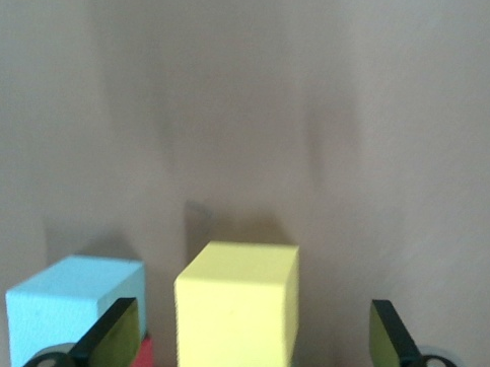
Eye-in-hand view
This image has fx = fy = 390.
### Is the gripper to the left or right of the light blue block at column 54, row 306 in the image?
right

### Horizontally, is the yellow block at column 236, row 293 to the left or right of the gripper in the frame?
left

